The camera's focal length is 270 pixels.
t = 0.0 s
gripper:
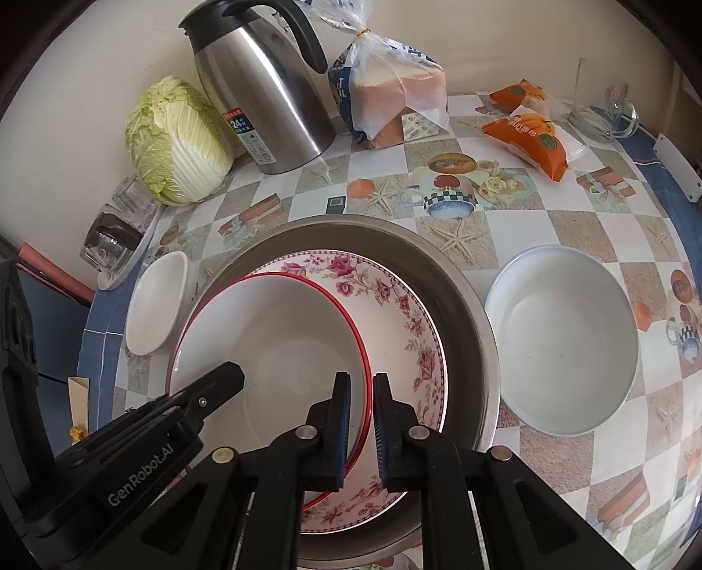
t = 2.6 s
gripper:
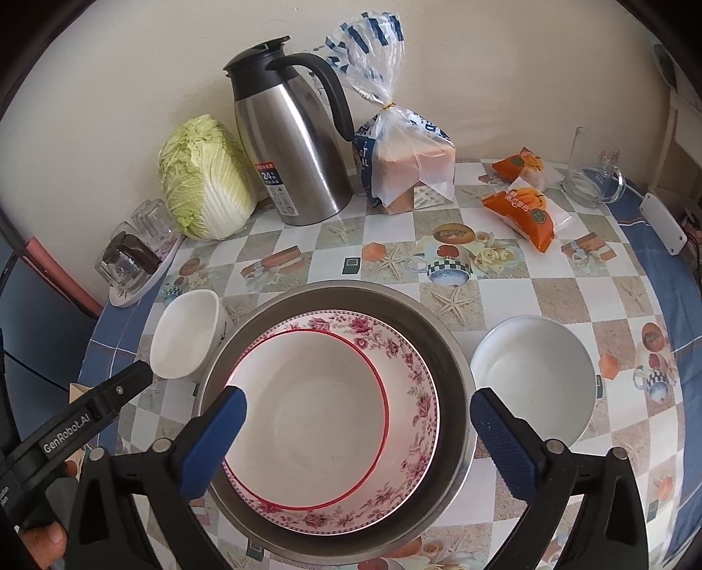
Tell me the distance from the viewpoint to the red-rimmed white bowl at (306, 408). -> Depth: 20.6 cm.
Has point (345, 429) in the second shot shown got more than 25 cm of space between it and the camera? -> Nope
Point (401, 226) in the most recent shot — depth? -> About 33.6 cm.
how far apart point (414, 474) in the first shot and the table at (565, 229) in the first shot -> Approximately 24.6 cm.
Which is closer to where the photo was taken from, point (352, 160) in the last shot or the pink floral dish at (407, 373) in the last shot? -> The pink floral dish at (407, 373) in the last shot is the nearer one.
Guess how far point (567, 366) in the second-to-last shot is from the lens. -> I'd say 14.3 cm.
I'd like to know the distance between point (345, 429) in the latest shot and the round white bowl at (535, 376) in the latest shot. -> Roughly 16.8 cm.
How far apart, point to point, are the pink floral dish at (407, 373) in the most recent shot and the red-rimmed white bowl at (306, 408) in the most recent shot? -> I'd say 8.6 cm.
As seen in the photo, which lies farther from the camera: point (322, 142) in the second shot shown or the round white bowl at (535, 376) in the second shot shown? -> Point (322, 142) in the second shot shown, by depth.
